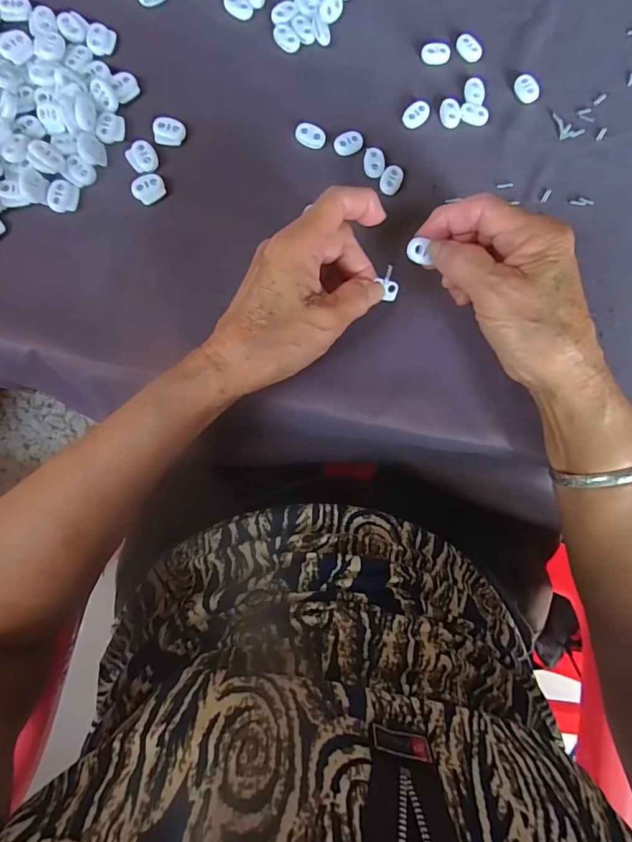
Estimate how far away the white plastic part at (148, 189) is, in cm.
30.8
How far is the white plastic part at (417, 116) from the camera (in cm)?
33.6
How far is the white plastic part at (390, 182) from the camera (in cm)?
32.7
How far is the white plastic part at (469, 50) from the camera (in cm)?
35.1
